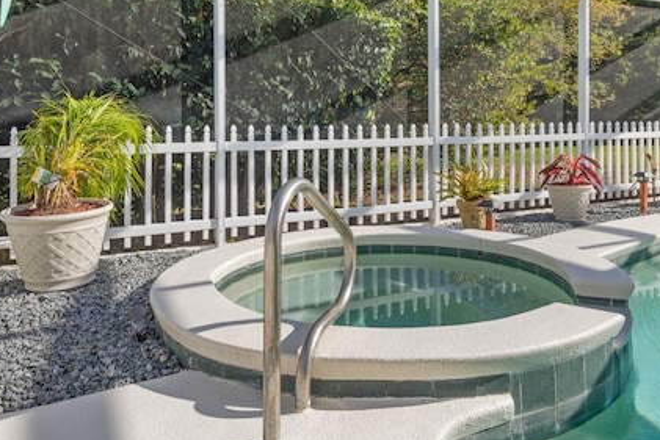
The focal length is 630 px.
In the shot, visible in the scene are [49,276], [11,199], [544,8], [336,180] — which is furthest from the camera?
[544,8]

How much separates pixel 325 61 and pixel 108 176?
10.6 ft

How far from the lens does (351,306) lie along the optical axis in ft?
12.1

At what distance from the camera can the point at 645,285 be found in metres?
4.30

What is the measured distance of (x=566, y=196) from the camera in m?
6.26

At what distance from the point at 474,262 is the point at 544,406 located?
2.36 m

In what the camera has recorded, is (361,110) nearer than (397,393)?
No

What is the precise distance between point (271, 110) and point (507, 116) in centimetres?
524

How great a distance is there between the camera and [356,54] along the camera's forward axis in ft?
23.5

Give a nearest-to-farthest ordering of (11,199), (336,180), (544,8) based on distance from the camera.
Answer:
(11,199)
(336,180)
(544,8)

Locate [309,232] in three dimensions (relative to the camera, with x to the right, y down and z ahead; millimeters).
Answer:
(-162, 104, 5207)

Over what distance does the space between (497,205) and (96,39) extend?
4208 millimetres

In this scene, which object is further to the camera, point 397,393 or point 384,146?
point 384,146

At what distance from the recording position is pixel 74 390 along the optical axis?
249 centimetres

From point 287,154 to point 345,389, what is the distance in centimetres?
422

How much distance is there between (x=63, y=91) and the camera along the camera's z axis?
5514mm

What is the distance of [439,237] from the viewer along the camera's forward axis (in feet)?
15.9

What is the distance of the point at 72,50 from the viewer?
5.63 m

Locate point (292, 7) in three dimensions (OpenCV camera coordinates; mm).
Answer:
(-388, -2253, 6715)

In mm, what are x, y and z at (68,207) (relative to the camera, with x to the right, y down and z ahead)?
(-1674, -79, 4178)

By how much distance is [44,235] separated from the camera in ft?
13.0

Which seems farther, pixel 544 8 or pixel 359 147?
pixel 544 8

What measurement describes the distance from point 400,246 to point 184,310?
242cm
